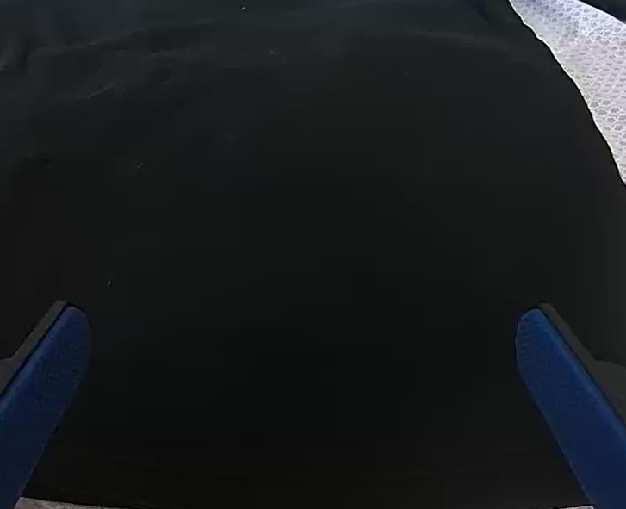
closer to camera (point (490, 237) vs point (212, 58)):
point (490, 237)
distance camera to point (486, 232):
17.4 centimetres
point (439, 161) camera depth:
19.0 centimetres
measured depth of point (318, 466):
15.8 centimetres
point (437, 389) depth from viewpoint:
15.8 centimetres
